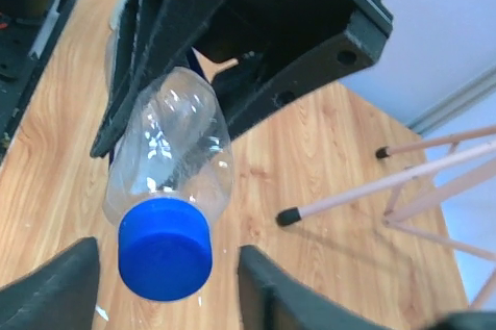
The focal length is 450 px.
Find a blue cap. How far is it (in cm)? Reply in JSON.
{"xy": [166, 260], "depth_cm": 13.5}
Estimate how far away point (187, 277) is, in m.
0.139
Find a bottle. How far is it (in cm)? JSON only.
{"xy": [169, 182], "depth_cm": 15.4}
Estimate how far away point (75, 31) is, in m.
0.518
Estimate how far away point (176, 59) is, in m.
0.183
